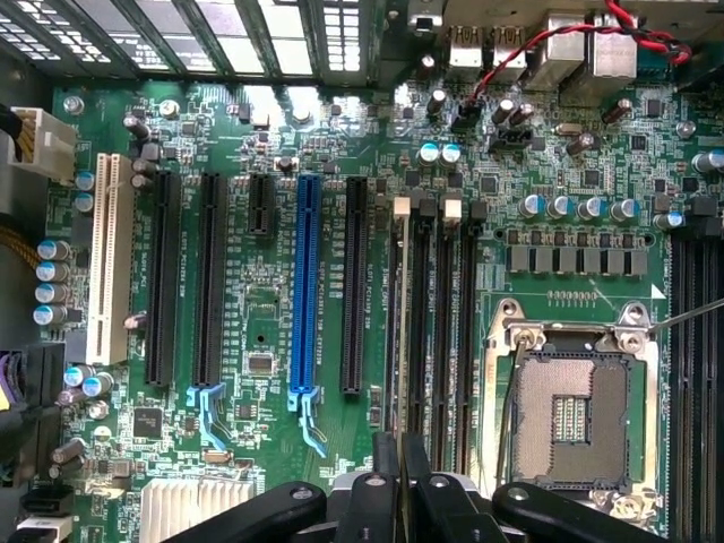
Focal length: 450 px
[request] Work out how far the CPU socket seen at column 570, row 419 is from the white latch seen at column 402, row 207. No need to be exact.
[reply] 0.12 m.
[request] Please tell me the depth of the CPU socket seen at column 570, row 419 as seen from the camera. No need to be exact.
[reply] 0.19 m.
[request] If you stretched a string from the ram seen at column 399, row 327 straight to the spot at pixel column 98, row 385, how long would it be? No need to be exact.
[reply] 0.13 m.
[request] The spot at pixel column 166, row 405 is how far from the camera? No need to be exact.
[reply] 0.19 m.
[request] Is the separation between the ram seen at column 399, row 327 and the camera under 0.3 m? (yes/no)
[reply] Yes.
[request] what is distance between the spot at pixel column 689, row 224 and the spot at pixel column 166, row 405
No need to be exact.
[reply] 0.24 m.
[request] What is the true 3D distance from the spot at pixel column 493, row 373 to the spot at pixel column 164, row 411? No need to be exact.
[reply] 0.14 m.
